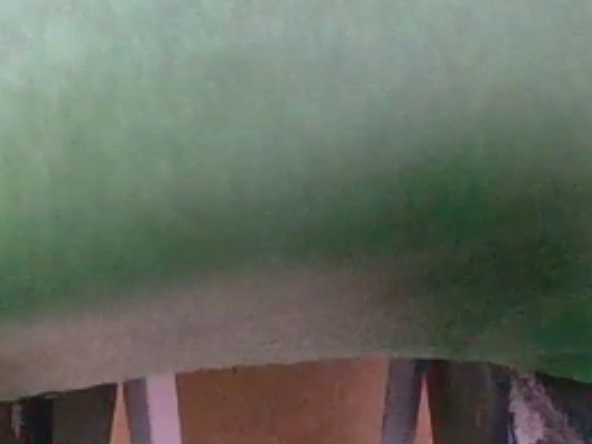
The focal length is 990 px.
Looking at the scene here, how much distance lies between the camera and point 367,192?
0.257 feet

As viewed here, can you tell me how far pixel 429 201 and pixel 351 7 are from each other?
17 millimetres

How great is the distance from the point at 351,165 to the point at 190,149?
0.043 ft

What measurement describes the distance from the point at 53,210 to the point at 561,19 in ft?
0.144

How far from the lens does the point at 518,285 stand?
0.094 meters

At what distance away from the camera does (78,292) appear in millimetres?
73

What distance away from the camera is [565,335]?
0.332ft

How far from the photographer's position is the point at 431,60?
7.8 centimetres

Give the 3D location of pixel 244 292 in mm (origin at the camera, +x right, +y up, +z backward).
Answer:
(-4, -6, -80)

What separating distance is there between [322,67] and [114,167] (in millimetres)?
18

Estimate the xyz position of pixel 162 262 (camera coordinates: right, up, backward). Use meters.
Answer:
(-0.010, -0.003, -0.075)

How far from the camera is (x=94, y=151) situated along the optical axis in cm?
7.0

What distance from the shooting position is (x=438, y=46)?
0.078 meters

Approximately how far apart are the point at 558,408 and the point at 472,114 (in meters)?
0.029

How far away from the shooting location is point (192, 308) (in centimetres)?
8.0

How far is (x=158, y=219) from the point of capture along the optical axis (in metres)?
0.073

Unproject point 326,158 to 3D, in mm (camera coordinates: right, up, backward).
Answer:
(2, 5, -76)

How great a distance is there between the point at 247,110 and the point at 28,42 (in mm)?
17
